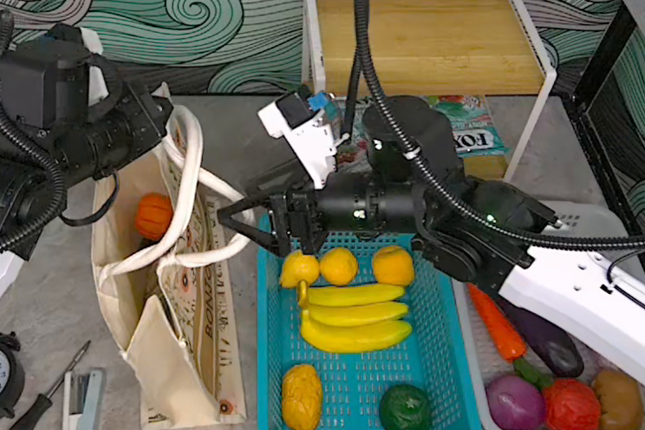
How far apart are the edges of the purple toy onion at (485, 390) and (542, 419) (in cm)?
7.5
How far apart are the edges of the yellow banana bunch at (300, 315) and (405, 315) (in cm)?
15.1
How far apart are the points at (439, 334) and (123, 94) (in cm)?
54.5
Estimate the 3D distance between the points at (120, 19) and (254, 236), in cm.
69.2
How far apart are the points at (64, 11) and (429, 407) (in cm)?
86.6
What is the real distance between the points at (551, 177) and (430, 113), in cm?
72.4
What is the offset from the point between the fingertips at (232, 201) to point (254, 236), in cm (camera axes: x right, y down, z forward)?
2.2, 2.9, -5.0
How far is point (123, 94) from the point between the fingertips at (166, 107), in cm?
10.8
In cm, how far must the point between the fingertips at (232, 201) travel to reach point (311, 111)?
13.6
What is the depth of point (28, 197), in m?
0.449
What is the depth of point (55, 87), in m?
0.484
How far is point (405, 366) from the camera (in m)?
0.897
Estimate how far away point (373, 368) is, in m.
0.898
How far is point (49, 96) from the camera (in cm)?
47.9
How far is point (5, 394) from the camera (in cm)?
83.6
